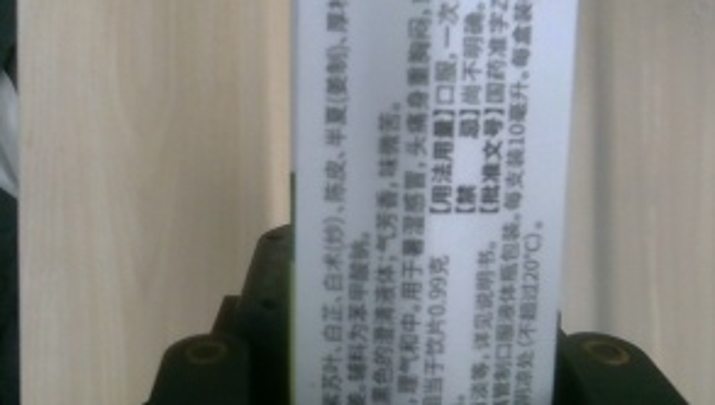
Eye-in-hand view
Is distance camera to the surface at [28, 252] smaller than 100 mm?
nope
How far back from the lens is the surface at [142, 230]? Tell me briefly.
I'd say 259 mm.
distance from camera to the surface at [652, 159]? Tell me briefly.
That's 298 mm.
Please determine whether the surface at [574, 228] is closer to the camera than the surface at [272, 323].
nope
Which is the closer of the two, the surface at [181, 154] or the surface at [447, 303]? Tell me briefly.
Looks like the surface at [447, 303].
